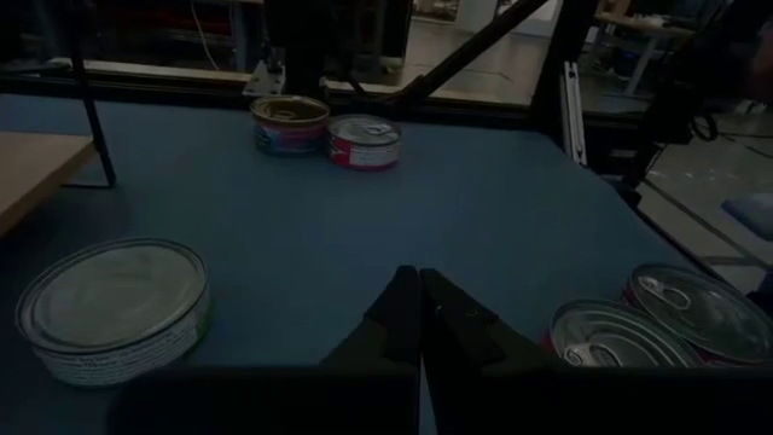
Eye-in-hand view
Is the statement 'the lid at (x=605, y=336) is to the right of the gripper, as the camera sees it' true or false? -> true
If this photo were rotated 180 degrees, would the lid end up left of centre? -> yes
